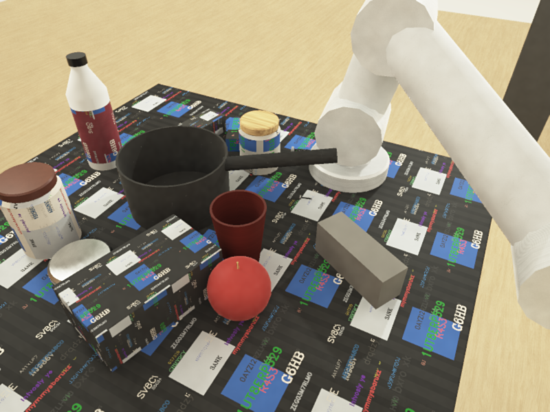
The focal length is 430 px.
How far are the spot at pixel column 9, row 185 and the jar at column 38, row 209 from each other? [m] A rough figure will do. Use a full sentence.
The vector from the spot at pixel column 9, row 185 to the jar at column 38, row 209 has a length of 0.05 m.

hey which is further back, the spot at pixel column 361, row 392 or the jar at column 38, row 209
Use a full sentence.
Of the spot at pixel column 361, row 392 and the jar at column 38, row 209, the one farther from the camera is the jar at column 38, row 209.

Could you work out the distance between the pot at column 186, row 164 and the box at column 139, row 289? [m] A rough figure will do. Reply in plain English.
Straight-line distance, the pot at column 186, row 164 to the box at column 139, row 289: 0.33 m.

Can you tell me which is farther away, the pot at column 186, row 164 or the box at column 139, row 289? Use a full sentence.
Of the pot at column 186, row 164 and the box at column 139, row 289, the one farther from the camera is the pot.

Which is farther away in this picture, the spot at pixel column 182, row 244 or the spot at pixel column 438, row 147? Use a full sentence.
Looking at the spot at pixel column 182, row 244 and the spot at pixel column 438, row 147, the one further back is the spot at pixel column 438, row 147.

